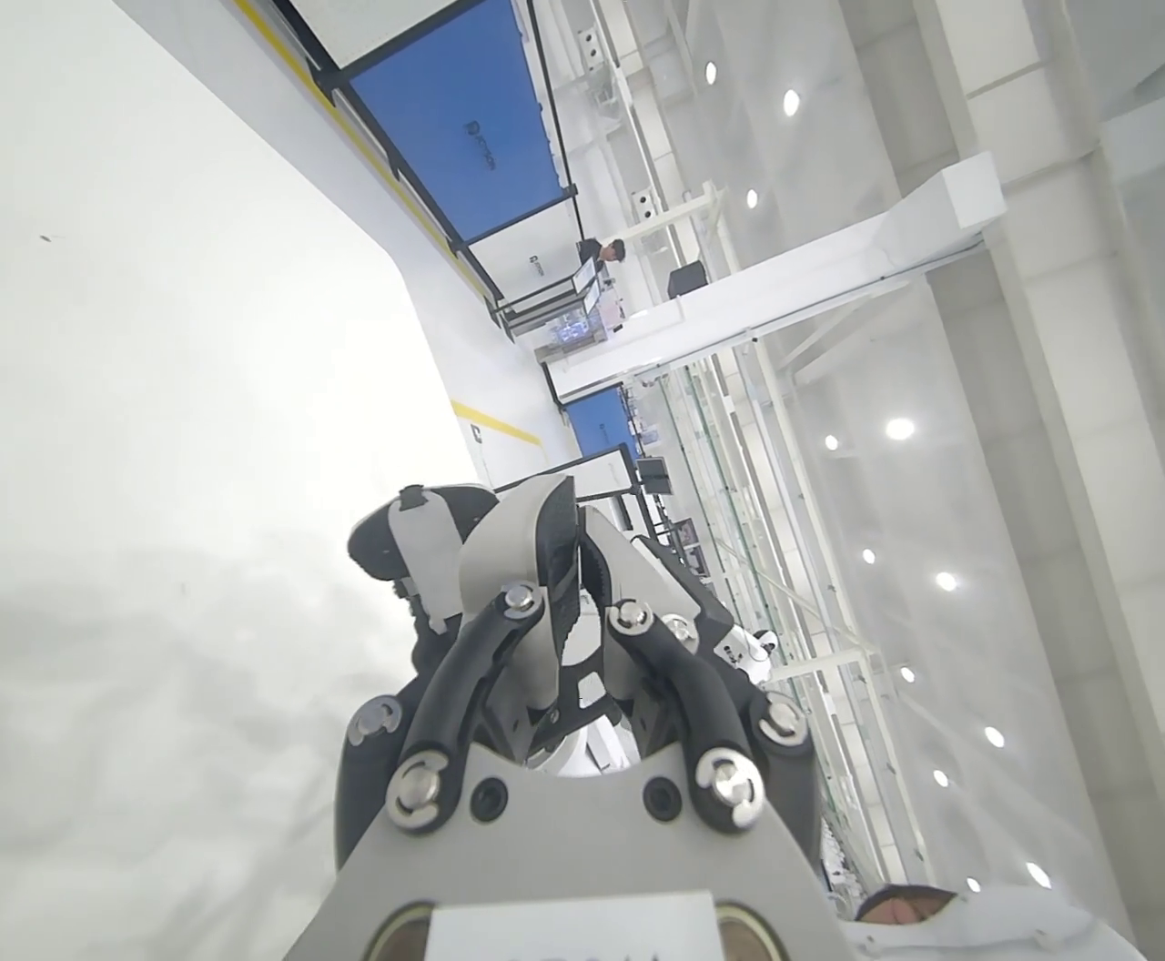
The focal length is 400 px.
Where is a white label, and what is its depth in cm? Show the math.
Position in the image: (653, 925)
Opposite edges: (430, 926), (716, 926)
Span in pixels = 716 - 430 = 286 px
True span: about 3.3 cm
Depth = focal length * true span / span in pixels = 400 * 3.3 / 286 = 4.6 cm
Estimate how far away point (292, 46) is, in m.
1.830
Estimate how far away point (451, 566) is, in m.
0.154
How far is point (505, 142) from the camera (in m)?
2.398
